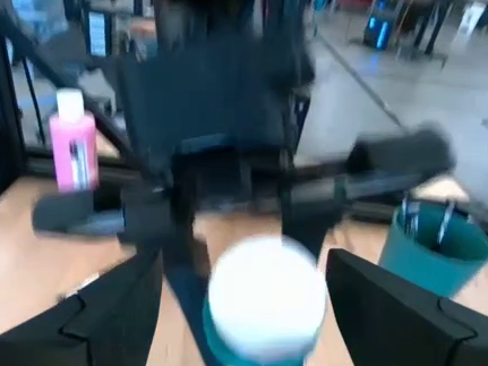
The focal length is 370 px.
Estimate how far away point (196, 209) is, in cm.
17.6
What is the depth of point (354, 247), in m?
0.503
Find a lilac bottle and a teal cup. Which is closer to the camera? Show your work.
Lilac bottle: pixel (74, 122), depth ≈ 40.7 cm
Teal cup: pixel (438, 267), depth ≈ 31.5 cm
Comparison: 31.5 < 40.7
Closer to the camera: teal cup
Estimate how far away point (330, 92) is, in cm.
377.2
